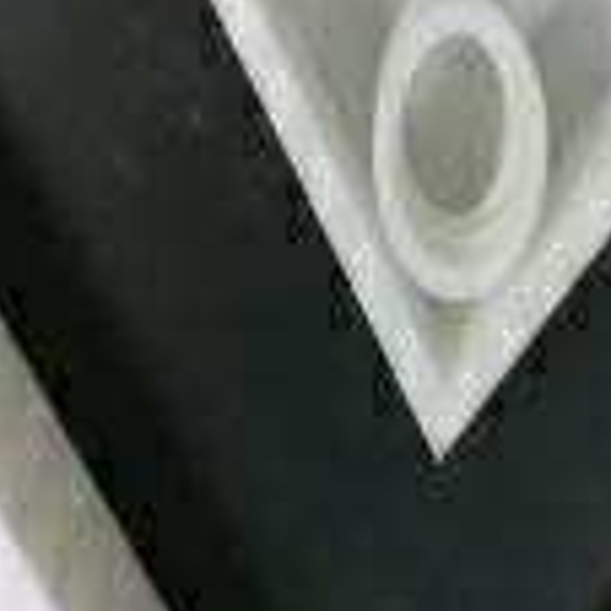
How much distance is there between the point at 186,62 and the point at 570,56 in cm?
8.1

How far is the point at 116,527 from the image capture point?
7.88 inches

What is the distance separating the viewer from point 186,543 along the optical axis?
205mm

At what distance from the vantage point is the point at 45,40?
0.188 metres

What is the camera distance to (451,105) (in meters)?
0.179

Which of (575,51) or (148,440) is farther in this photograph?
(148,440)

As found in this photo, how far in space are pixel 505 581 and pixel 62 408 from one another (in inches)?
4.10

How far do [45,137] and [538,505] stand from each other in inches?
4.66

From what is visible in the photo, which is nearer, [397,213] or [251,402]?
[397,213]

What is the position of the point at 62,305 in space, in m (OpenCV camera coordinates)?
(-0.053, 0.000, 0.198)

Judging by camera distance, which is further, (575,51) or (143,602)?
(143,602)

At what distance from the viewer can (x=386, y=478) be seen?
197mm

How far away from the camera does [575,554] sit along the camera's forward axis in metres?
0.196

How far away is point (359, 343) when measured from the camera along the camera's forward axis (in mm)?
192

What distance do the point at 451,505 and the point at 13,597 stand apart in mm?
93

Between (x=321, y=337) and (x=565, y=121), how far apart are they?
6.0 centimetres

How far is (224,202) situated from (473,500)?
0.068 meters

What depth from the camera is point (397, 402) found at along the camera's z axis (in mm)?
194

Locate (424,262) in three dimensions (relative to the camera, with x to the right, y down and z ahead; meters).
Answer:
(0.022, -0.004, 0.155)

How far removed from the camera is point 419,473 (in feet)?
0.644

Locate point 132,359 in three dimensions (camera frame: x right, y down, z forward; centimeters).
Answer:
(-3.8, 0.7, 19.8)
